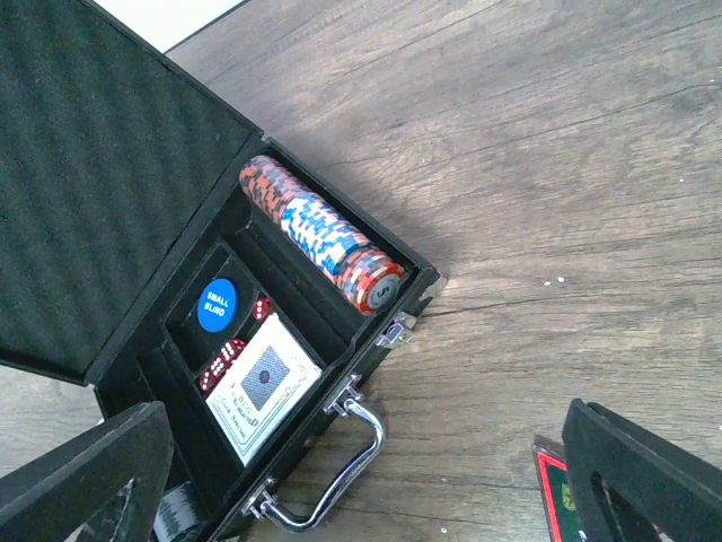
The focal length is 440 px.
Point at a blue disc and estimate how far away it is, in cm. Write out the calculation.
Position in the image: (219, 299)
Edge pixels: (217, 279), (217, 331)
Size in pixels = 331 - 279 = 52 px
Actual size ≈ 4.7 cm
Depth = focal length · actual size / size in pixels = 440 · 4.7 / 52 = 39.8 cm
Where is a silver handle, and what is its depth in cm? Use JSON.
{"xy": [269, 508], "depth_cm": 29.3}
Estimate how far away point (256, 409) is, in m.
0.314
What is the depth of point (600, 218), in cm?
25.5
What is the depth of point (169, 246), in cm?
39.4
